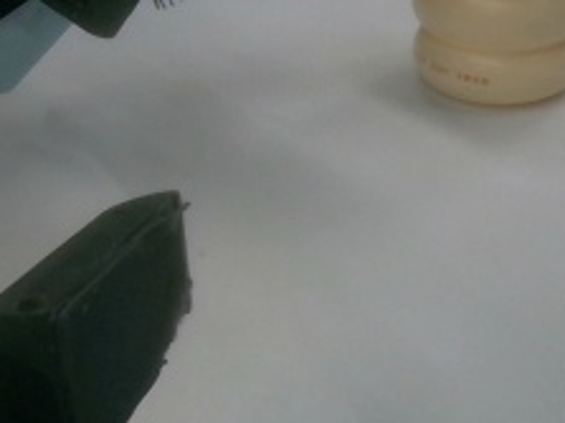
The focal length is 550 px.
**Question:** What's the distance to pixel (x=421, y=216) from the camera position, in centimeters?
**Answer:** 24

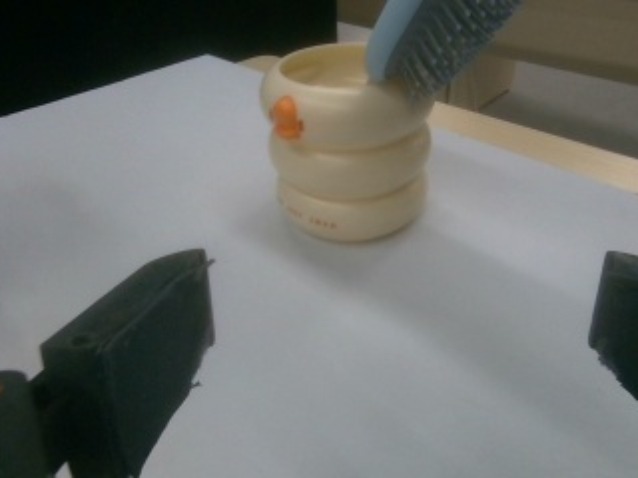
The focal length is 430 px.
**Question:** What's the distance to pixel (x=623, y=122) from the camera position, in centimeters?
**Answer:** 169

